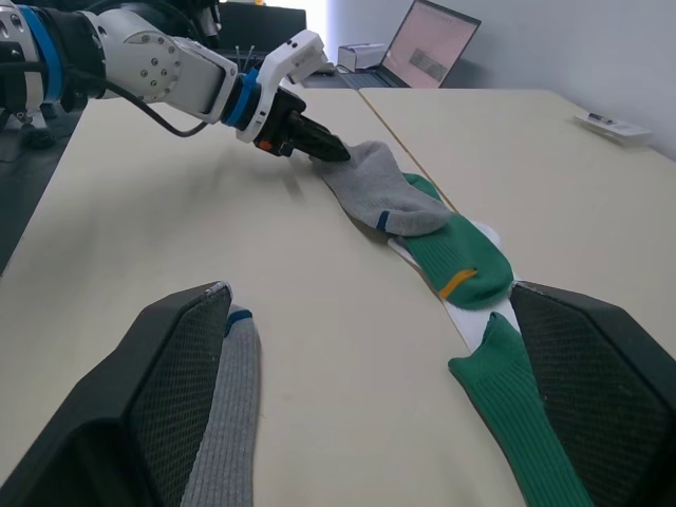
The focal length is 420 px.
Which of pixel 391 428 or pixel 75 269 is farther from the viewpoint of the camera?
pixel 75 269

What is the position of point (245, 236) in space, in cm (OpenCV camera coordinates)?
(-8.6, -1.4, 38.3)

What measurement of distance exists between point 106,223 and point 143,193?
0.171 feet

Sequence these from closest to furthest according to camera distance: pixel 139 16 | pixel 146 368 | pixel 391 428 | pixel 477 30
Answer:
pixel 146 368 < pixel 391 428 < pixel 139 16 < pixel 477 30

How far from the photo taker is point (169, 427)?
0.216 ft

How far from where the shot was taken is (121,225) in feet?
1.223

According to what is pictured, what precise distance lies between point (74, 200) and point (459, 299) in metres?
0.367

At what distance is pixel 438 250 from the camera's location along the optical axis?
0.361m

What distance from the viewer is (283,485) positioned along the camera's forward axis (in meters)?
0.219

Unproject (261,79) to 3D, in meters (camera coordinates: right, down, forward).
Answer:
(-0.075, -0.168, 0.403)

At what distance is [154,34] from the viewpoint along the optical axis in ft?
1.040

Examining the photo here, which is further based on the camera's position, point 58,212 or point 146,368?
point 58,212

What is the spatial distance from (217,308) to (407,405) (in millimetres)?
208

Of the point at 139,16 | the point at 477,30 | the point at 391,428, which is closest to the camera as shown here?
the point at 391,428

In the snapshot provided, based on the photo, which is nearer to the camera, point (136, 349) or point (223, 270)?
point (136, 349)

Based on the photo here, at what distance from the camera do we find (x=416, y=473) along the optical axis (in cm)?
23.5

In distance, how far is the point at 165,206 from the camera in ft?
1.311

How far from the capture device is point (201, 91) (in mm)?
371

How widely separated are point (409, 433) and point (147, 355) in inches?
8.86

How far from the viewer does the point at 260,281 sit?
340mm

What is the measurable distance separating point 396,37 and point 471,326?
130.3 cm

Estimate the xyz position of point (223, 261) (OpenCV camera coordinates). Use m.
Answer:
(-0.098, 0.009, 0.354)

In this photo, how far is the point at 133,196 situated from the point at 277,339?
0.226m
